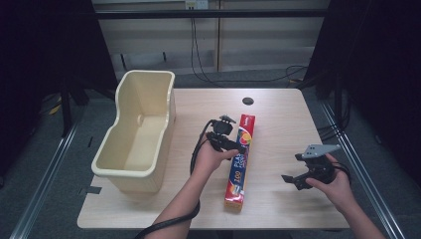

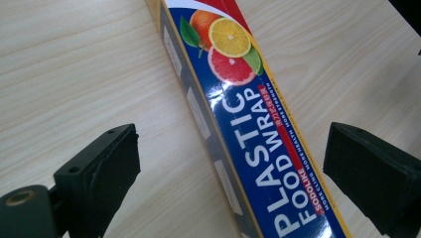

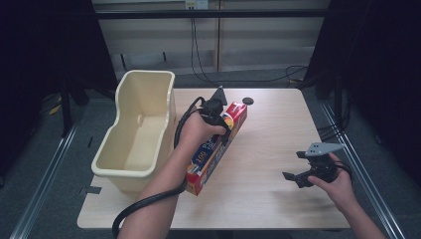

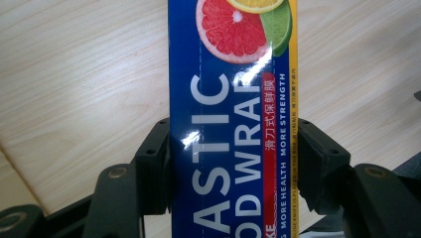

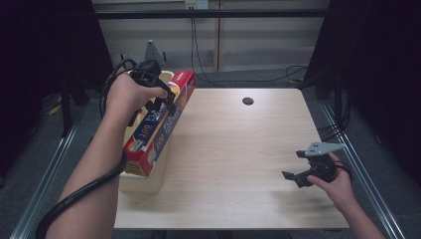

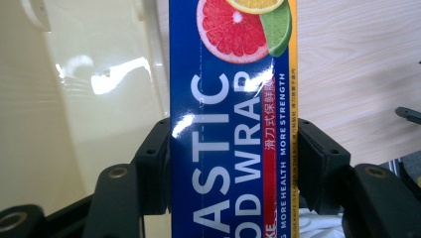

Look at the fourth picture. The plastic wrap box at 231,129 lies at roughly 0.082 m from the camera.
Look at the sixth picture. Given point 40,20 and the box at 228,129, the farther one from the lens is point 40,20.
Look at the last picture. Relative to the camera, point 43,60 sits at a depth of 0.285 m.
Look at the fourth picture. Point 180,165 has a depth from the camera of 0.082 m.
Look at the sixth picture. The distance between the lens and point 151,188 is 0.073 m.
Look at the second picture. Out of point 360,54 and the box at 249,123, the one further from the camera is point 360,54.
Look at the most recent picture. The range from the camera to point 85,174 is 0.326 m.
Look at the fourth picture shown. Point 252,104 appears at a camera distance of 0.083 m.
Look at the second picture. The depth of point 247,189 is 0.119 m.
